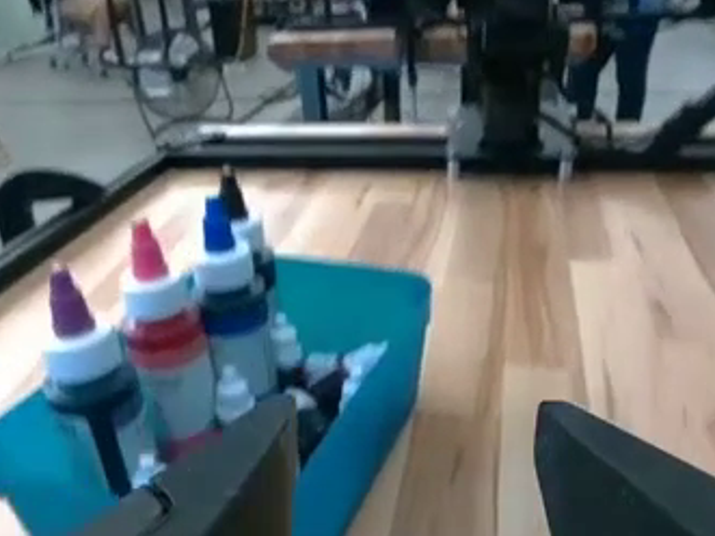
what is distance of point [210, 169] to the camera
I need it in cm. 76.3 centimeters from the camera.
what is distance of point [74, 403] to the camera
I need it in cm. 24.9 centimeters from the camera.
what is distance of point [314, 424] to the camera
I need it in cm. 31.6 centimeters from the camera.
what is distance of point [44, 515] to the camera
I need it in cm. 23.8 centimeters from the camera.
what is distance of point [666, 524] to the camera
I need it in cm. 6.9 centimeters from the camera.
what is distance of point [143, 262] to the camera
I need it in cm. 28.6 centimeters from the camera.
